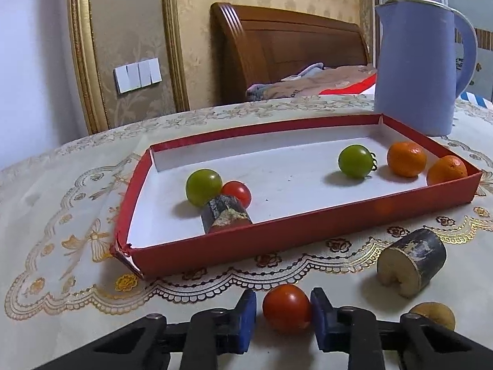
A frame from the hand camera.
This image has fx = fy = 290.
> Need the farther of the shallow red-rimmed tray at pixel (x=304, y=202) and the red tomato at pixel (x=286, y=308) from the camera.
shallow red-rimmed tray
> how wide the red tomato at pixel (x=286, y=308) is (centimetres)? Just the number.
2.3
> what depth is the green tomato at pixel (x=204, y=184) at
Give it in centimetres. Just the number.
24.4
